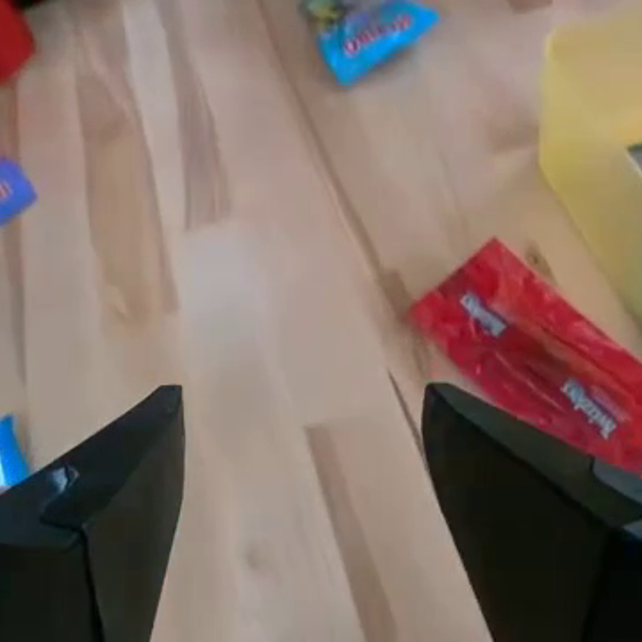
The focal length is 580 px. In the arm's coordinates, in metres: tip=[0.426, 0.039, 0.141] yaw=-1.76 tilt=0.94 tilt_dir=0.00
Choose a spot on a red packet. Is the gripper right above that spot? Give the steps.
Red packet: at (550, 368)
Going straight down, the gripper lands at: (384, 551)
Offset right in the image ~ 0.076 m
Offset up in the image ~ 0.066 m
Image right, in the arm's axes = (cos(yaw), sin(yaw)) = (cos(-1.76), sin(-1.76)) = (-0.188, -0.982)
Image up, in the arm's axes = (-sin(yaw), cos(yaw)) = (0.982, -0.188)
Move = offset right * image right + offset up * image up = 0.076 * (-0.188, -0.982) + 0.066 * (0.982, -0.188) = (0.051, -0.087) m
Target = tip + move = (0.426, 0.039) + (0.051, -0.087) = (0.477, -0.048) m
Distance to move = sqrt(0.051**2 + (-0.087)**2) = 0.101 m
Lined up (within 0.02 m)? 0.101 >= 0.02, so no
